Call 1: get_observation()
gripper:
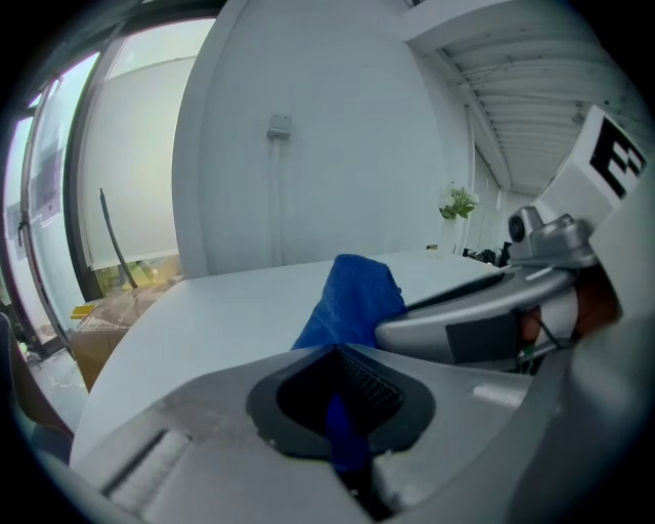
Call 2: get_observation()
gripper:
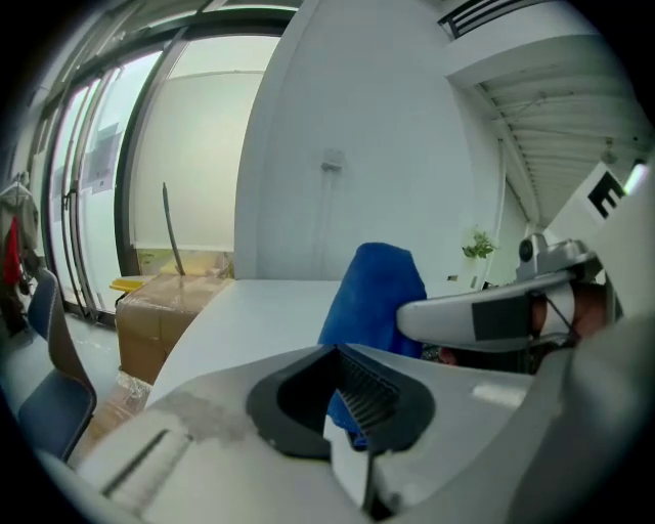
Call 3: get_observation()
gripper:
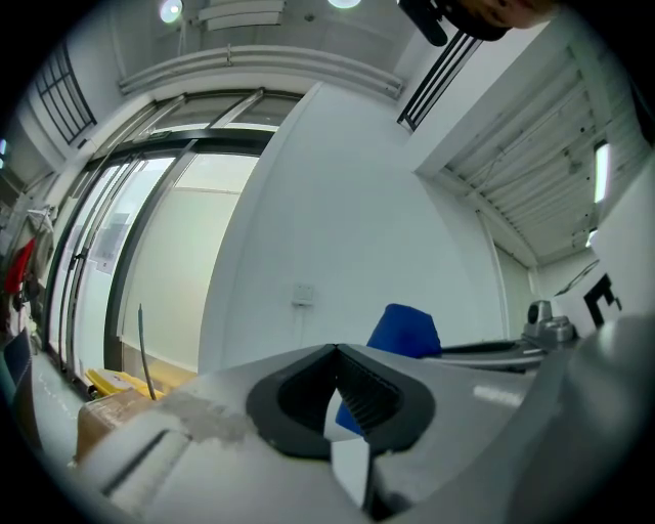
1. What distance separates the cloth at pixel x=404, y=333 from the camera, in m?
around 0.129 meters
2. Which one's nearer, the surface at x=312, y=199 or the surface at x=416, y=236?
the surface at x=312, y=199
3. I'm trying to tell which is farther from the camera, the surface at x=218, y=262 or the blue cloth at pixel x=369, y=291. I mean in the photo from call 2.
the surface at x=218, y=262
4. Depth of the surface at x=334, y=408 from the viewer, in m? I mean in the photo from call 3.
around 0.475 meters
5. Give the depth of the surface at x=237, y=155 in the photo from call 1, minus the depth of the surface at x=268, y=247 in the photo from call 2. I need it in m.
-0.197 meters
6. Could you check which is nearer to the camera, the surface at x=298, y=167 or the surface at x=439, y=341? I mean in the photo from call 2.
the surface at x=439, y=341
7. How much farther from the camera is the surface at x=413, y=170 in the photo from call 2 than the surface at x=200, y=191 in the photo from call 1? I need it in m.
0.314 meters
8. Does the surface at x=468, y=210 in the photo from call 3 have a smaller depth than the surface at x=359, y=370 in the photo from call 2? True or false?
false
